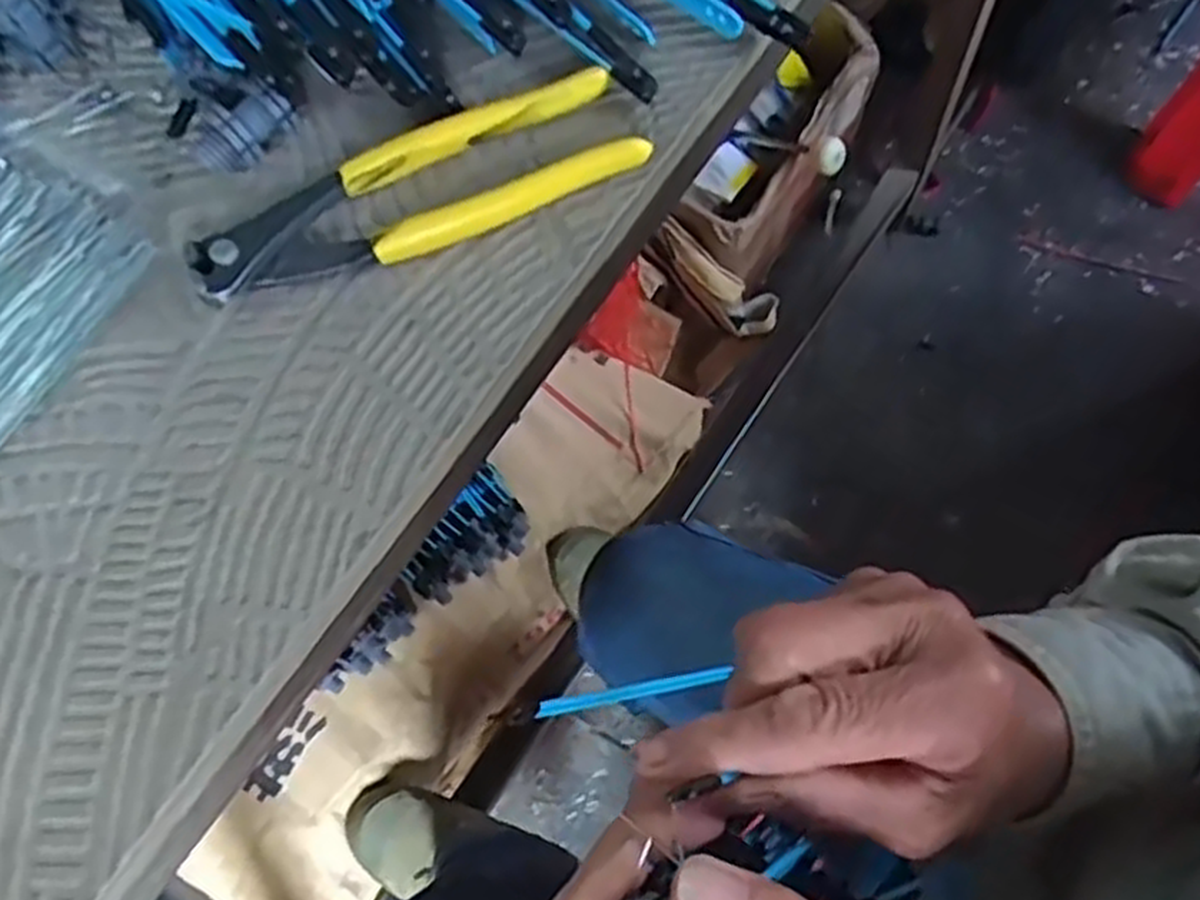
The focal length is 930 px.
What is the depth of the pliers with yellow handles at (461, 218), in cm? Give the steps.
Endpoints: (204, 297), (641, 136)
True span ≈ 17.1 cm
Span in the image = √((641 − 204)² + (297 − 136)²) = 466 px
Depth = focal length × true span ÷ span in the image = 930 × 17.1 ÷ 466 = 34.1 cm
